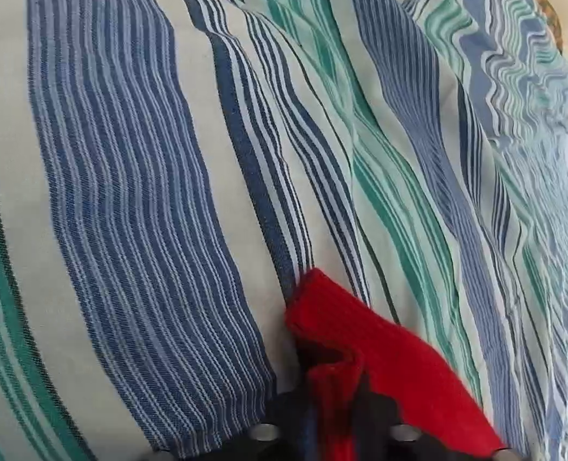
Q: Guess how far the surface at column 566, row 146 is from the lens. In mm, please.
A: 1477 mm
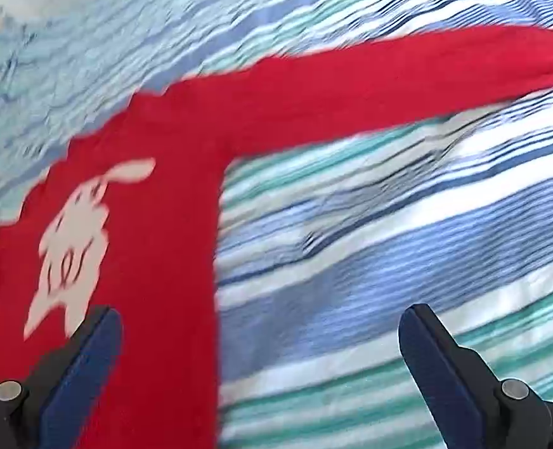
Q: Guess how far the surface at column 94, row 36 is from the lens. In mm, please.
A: 921 mm
